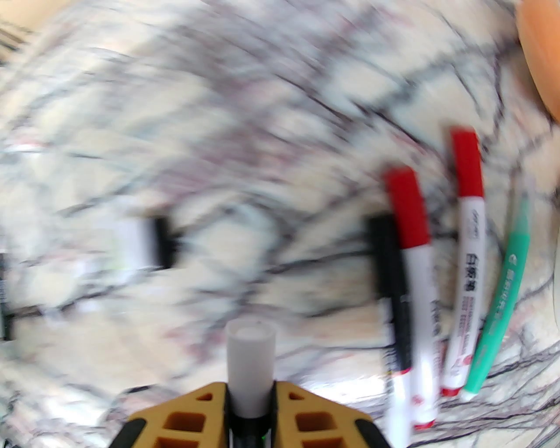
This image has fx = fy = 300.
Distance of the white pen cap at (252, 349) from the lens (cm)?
Approximately 7.8 cm.
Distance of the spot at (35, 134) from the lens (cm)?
Approximately 23.1 cm.
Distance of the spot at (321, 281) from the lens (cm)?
Approximately 14.7 cm.
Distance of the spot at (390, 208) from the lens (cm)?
Approximately 13.9 cm.
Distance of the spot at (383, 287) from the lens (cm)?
Approximately 12.8 cm.
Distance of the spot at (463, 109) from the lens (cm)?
Approximately 12.7 cm.
